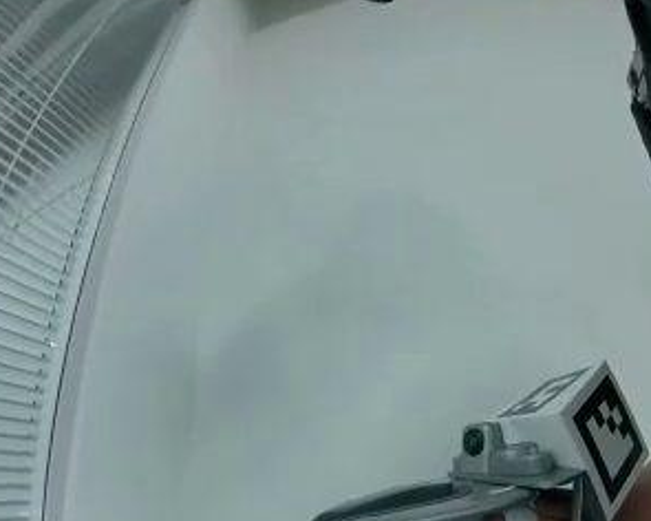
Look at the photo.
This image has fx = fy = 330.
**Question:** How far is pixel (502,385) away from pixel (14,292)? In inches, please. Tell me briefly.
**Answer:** distance from pixel (502,385) to pixel (14,292) is roughly 29.0 in

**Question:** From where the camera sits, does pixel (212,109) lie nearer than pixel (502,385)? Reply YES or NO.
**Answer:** NO

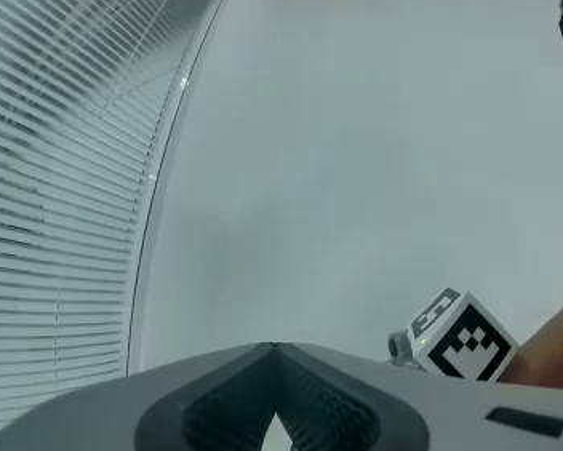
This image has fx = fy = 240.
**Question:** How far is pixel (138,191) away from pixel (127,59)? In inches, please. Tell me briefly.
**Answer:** distance from pixel (138,191) to pixel (127,59) is roughly 12.1 in

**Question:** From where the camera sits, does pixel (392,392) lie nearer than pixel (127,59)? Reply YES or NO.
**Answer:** YES

